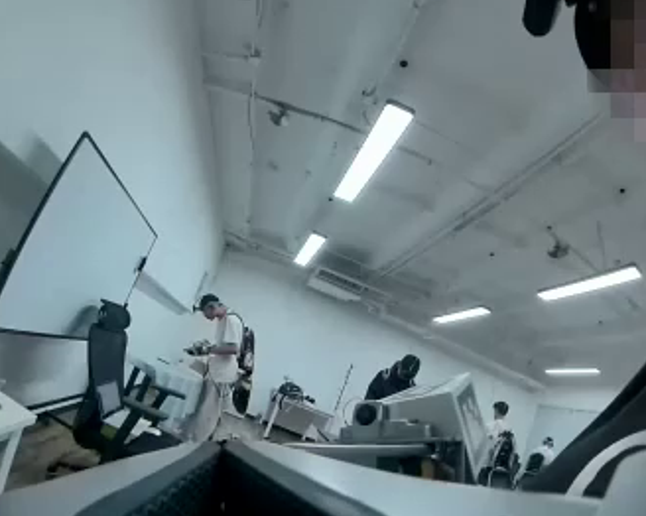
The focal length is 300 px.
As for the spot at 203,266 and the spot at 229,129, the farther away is the spot at 203,266.
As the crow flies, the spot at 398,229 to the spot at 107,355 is 3.8 meters.
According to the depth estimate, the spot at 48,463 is 1.0 meters from the camera.
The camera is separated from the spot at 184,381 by 2.2 meters.
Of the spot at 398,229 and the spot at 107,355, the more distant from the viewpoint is the spot at 398,229.
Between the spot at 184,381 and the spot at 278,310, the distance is 3.1 meters.
